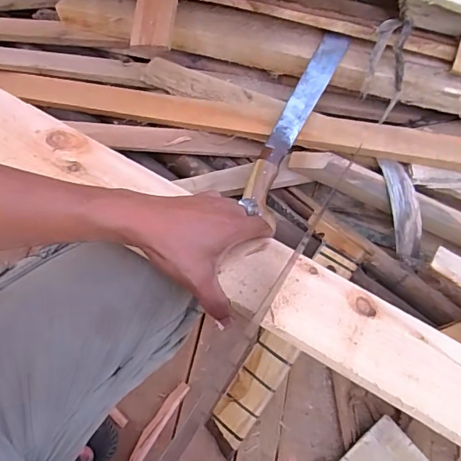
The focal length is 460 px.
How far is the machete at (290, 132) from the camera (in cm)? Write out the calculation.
Endpoints: (330, 33), (257, 213)
Physical span ~ 29.6 cm
Apparent span = sqrt((330 - 257)**2 + (213 - 33)**2) = 194 px
Distance = focal length * physical span / apparent span = 460 * 29.6 / 194 = 70.2 cm
